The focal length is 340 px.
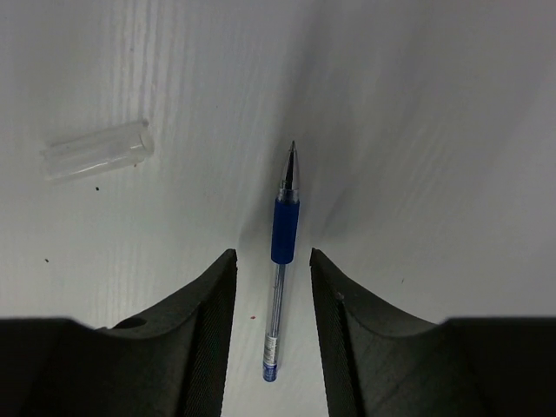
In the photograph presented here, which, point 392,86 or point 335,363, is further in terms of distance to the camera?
point 392,86

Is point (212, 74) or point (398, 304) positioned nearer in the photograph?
point (212, 74)

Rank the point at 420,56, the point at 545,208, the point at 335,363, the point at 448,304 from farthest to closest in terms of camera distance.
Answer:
the point at 448,304 > the point at 545,208 > the point at 420,56 > the point at 335,363

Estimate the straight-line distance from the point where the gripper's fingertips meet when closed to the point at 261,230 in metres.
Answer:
0.013

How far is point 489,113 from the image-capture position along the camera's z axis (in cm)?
12.8

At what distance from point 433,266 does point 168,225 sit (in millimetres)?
125

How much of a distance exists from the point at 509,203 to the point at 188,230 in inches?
5.57

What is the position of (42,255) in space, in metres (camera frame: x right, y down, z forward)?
(-0.112, 0.022, 0.161)

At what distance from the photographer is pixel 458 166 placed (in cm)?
13.8

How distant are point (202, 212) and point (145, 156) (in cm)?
3.3

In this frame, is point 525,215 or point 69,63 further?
point 525,215

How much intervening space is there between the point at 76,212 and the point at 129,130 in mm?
48

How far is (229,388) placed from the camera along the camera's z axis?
0.676ft

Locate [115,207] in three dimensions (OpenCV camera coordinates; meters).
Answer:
(-0.071, -0.001, 0.148)

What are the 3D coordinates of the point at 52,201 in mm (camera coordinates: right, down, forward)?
(-98, -3, 147)

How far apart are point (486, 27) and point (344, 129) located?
5.7cm

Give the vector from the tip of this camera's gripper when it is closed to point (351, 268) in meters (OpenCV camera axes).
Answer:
(0.038, 0.008, 0.014)

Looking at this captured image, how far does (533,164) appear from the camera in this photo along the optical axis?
0.137 meters

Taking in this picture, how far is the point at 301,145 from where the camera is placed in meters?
0.135

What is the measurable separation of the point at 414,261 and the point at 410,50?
9.2 centimetres

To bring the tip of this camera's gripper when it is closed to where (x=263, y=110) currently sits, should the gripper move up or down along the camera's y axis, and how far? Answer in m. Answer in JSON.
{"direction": "up", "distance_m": 0.058}

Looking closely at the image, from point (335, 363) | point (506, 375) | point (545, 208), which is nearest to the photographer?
point (506, 375)

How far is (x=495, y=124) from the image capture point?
5.11 inches

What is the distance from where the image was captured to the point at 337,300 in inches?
3.53

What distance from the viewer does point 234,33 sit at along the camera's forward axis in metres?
0.116

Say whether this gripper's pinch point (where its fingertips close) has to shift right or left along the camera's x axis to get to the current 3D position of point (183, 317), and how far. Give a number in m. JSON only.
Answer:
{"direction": "left", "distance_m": 0.019}

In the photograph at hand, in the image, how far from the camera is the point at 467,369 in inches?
1.27
